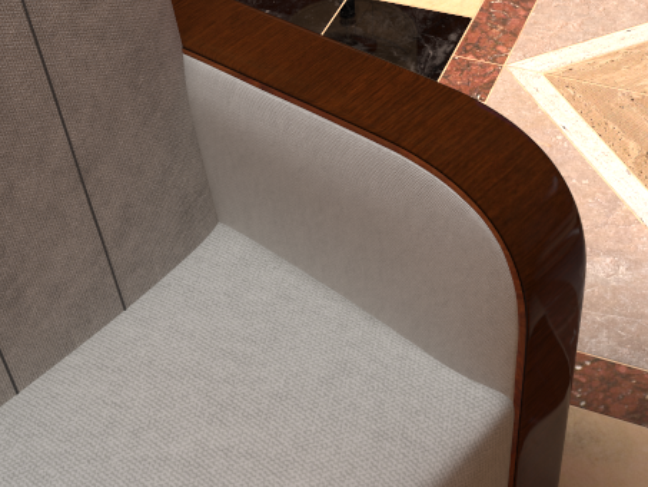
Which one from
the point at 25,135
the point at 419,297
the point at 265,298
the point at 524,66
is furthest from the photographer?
the point at 524,66

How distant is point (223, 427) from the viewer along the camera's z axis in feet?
3.98

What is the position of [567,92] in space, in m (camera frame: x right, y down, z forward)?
(0.41, -0.26, 2.15)

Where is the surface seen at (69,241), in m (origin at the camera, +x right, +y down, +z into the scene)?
(-0.25, 0.00, 1.25)

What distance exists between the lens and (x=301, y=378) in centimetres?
126

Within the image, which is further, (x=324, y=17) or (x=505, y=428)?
(x=324, y=17)

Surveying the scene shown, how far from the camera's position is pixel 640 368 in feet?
5.70

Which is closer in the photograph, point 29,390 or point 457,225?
point 457,225

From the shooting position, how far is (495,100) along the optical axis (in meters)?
2.15

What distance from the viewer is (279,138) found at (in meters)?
1.27

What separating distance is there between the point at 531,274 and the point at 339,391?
22cm

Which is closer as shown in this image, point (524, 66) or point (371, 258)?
point (371, 258)

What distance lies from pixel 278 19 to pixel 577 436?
0.69 m

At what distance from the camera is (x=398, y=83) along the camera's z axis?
124cm

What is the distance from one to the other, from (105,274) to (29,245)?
4.4 inches

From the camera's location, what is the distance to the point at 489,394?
1270 mm

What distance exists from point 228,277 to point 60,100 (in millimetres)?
292

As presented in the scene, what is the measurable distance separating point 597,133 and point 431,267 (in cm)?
95

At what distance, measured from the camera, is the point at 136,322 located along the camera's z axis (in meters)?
1.32

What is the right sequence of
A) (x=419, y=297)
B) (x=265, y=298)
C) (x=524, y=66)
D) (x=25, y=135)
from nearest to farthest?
1. (x=25, y=135)
2. (x=419, y=297)
3. (x=265, y=298)
4. (x=524, y=66)

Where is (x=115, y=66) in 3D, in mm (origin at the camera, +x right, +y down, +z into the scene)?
(-204, -172, 1223)

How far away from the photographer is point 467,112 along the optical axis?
1201 millimetres

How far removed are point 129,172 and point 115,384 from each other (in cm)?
21
